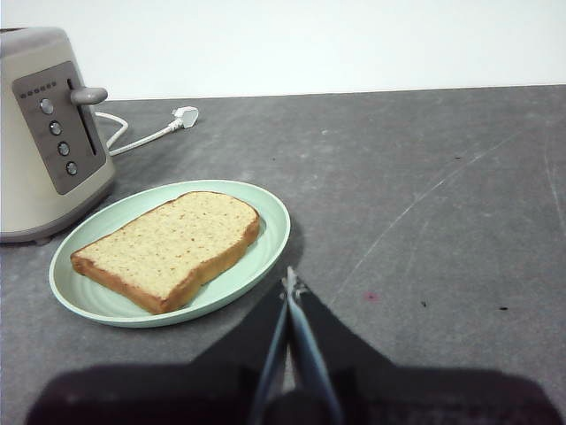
[request] Figure out whether the spot at (542,159) or the spot at (309,19) is nearer the camera. Reply in plain English.
[reply] In the comparison between the spot at (309,19) and the spot at (542,159), the closer to the camera is the spot at (542,159).
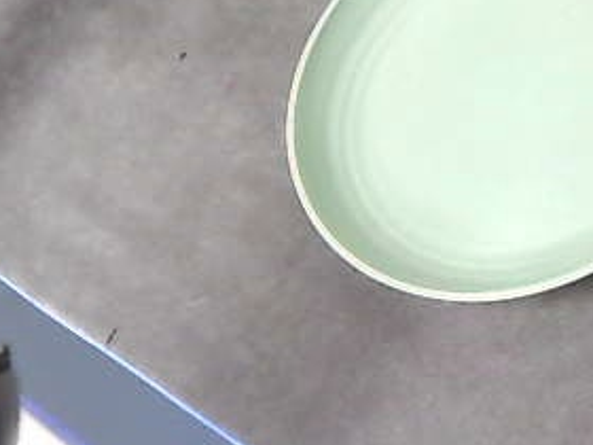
[request] Figure out whether the spot at (509,395) or the spot at (284,13) is nearer the camera. Reply in plain English.
[reply] In the comparison between the spot at (284,13) and the spot at (509,395), the closer to the camera is the spot at (509,395).
